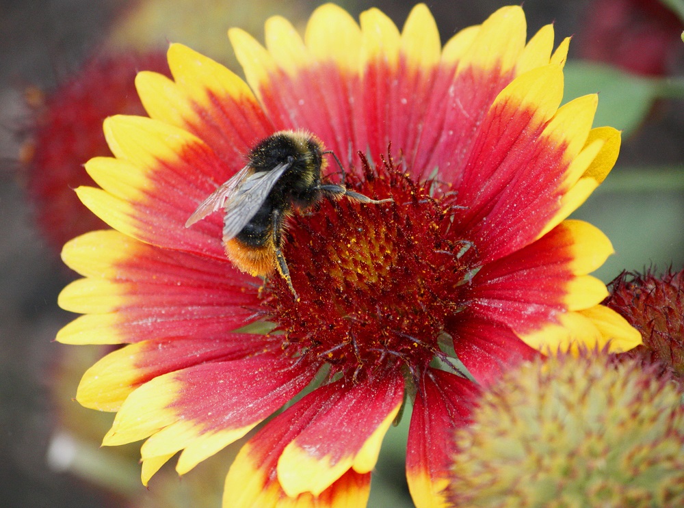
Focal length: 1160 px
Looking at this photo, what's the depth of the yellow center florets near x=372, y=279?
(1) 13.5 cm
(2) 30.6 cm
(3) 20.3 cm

1

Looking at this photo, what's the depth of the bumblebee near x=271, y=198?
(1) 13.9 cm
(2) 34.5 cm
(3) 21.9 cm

1

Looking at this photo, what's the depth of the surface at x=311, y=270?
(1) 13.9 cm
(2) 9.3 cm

1

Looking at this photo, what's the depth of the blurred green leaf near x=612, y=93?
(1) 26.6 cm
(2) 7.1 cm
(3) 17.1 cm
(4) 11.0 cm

3

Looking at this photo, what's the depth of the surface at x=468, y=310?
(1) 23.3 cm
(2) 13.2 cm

2

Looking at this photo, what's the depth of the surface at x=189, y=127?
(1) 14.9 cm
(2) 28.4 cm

1

